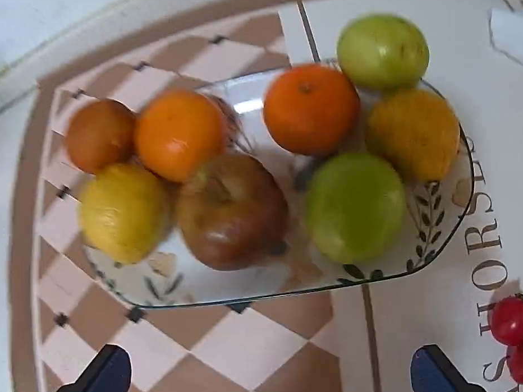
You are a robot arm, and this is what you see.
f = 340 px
Operator: Excluding the object nearer the left edge of the view, which one remains, the small red tomato @ column 511, row 320 or the brownish apple @ column 230, row 206?
Robot: The small red tomato.
Operator: If pixel rows were numbered from the bottom of the photo upward, which of the small red tomato @ column 511, row 320 or the brownish apple @ column 230, row 206 would sit on a higher-numbered row?
Robot: The brownish apple.
Operator: Always grabbing the leftmost remaining item in view, which of the small red tomato @ column 511, row 320 or the yellow fruit @ column 411, row 128 gets picked second?
Robot: The small red tomato.
Operator: Does dragging the yellow fruit @ column 411, row 128 rightward take it away from the middle of the image?
Robot: Yes.
Operator: If a list named the brownish apple @ column 230, row 206 as the bulky one and the small red tomato @ column 511, row 320 as the compact one, would the list contain an error?
Robot: No.
Operator: Is it a mistake to try to cover the small red tomato @ column 511, row 320 with a cloth cut exactly to the outline of the brownish apple @ column 230, row 206?
Robot: No.
